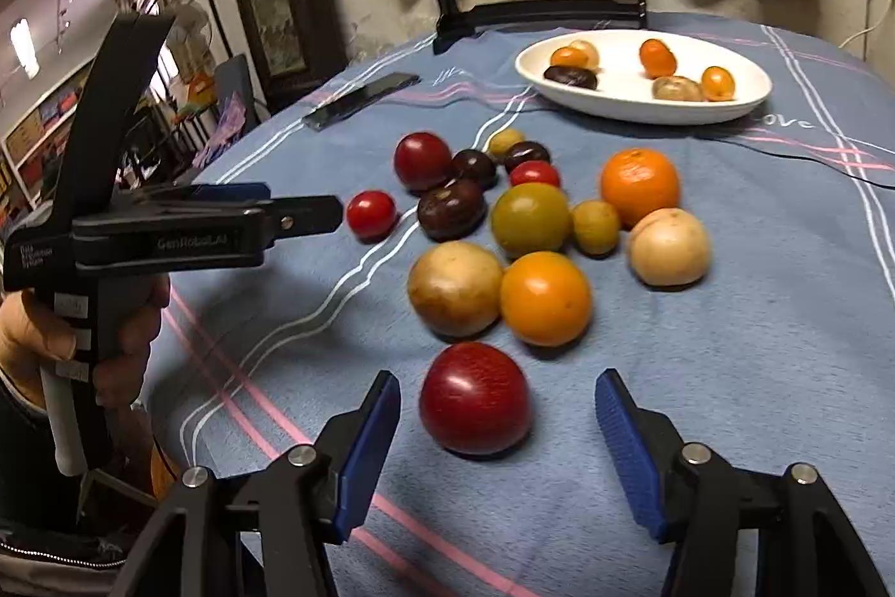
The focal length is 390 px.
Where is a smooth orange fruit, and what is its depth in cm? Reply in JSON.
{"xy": [545, 294], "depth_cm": 14.5}
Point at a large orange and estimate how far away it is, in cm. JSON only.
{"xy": [638, 179], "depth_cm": 18.7}
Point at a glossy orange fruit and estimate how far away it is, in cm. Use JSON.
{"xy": [659, 61], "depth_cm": 32.2}
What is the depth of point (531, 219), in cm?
18.1
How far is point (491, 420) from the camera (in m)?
0.12
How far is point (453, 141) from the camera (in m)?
0.31
